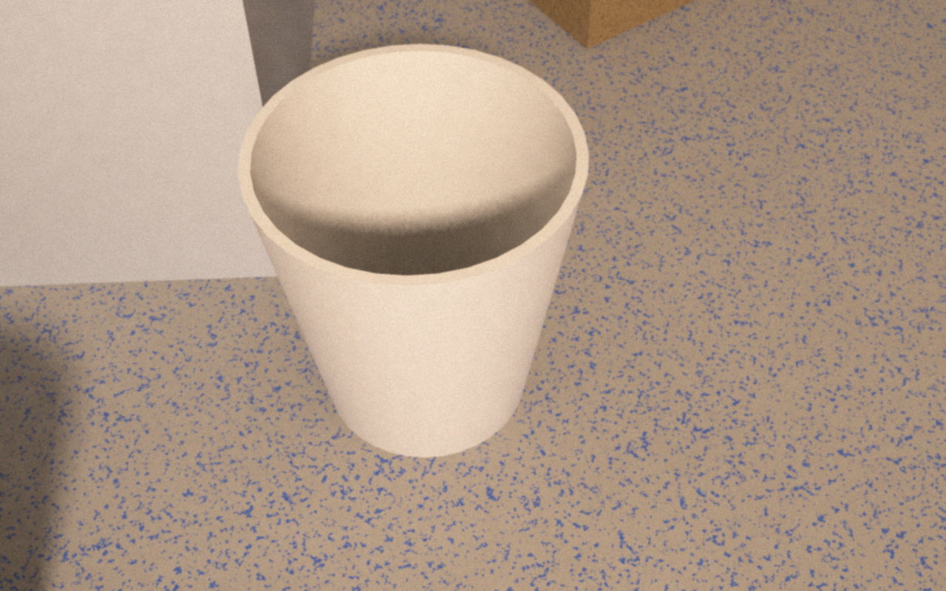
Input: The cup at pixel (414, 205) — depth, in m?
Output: 0.344 metres
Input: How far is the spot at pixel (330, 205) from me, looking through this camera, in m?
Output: 0.329 metres
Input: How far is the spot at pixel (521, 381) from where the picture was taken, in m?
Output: 0.328 metres
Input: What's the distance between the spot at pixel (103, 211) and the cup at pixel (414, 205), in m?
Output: 0.097 metres
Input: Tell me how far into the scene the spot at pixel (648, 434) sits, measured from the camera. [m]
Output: 0.340 metres
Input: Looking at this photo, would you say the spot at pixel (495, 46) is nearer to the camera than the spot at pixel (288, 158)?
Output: no
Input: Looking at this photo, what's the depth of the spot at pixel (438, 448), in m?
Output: 0.330 metres
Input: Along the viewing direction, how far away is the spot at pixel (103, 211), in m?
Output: 0.354 metres
